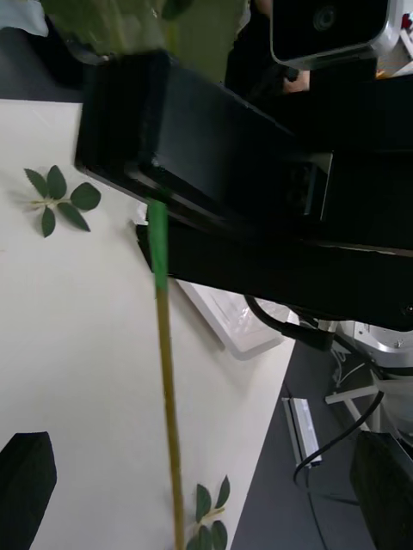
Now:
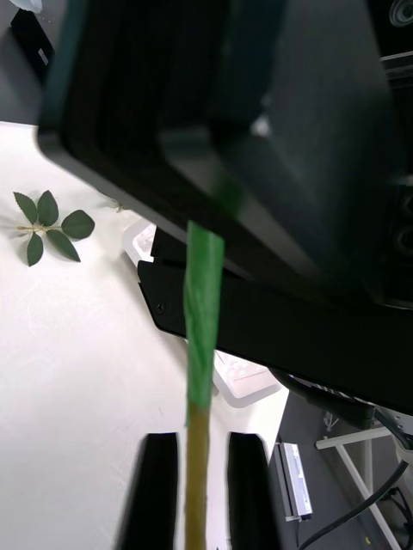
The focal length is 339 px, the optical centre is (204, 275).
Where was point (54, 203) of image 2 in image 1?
[62, 177]
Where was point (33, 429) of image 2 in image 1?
[61, 378]
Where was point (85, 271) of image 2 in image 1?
[95, 239]
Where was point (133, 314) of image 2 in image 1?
[142, 277]
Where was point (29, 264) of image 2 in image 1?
[44, 235]
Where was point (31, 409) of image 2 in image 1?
[57, 361]
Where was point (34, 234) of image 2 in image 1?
[46, 207]
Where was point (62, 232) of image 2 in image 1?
[71, 204]
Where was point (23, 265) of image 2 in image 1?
[39, 236]
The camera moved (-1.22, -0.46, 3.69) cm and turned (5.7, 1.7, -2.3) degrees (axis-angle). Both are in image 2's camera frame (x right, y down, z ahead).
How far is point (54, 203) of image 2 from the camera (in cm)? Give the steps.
Same point in image 1: (62, 177)
Lens distortion: small
With the camera's turn undone = (62, 177) rotated by (-5.7, -1.7, 2.3) degrees = (57, 206)
Disparity in x = 57 - 54 = 3 px, too small to triangulate
Estimated depth ≈ 48.2 cm
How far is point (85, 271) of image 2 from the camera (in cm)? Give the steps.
Same point in image 1: (95, 239)
Lens distortion: small
With the camera's turn undone = (95, 239) rotated by (-5.7, -1.7, 2.3) degrees = (85, 268)
Disparity in y = 268 - 271 = -3 px, too small to triangulate
Estimated depth ≈ 49.2 cm
